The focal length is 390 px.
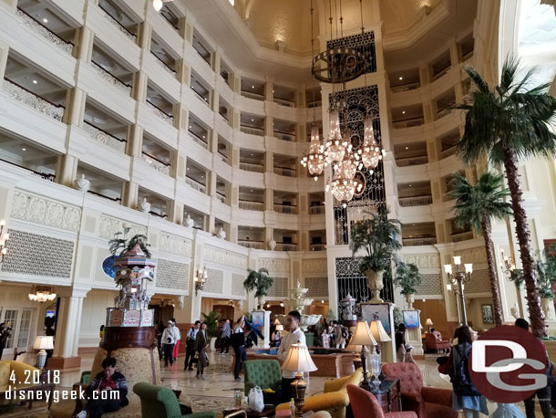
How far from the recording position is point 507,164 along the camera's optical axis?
24.0ft

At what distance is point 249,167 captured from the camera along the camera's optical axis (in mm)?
22000

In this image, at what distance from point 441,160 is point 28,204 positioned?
18.7 m

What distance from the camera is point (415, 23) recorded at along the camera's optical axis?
20625 mm

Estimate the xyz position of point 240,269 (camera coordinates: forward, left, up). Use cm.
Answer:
(1922, 187, -299)

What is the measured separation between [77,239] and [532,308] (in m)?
10.6

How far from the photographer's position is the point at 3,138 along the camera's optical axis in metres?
11.9

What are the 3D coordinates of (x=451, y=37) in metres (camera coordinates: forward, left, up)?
(20.59, -9.18, 9.04)

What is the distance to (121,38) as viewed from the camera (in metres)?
13.6

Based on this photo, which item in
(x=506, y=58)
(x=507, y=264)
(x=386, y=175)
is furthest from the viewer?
(x=386, y=175)

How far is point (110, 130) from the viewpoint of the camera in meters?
15.5

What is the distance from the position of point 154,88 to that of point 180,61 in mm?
2393

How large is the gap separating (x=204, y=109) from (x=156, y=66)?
361cm

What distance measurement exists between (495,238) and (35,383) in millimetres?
15557

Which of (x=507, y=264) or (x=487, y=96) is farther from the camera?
(x=507, y=264)

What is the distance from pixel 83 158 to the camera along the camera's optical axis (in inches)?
455

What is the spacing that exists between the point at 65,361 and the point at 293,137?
17.2 m

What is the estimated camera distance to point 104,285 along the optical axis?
1120 centimetres

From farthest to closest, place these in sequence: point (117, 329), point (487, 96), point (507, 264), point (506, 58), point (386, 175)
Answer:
point (386, 175)
point (507, 264)
point (506, 58)
point (487, 96)
point (117, 329)

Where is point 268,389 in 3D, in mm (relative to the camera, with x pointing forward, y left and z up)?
(5262, 129, -2432)

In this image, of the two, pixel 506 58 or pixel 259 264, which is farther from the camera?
pixel 259 264

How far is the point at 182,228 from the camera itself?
49.7ft

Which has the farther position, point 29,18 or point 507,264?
point 507,264
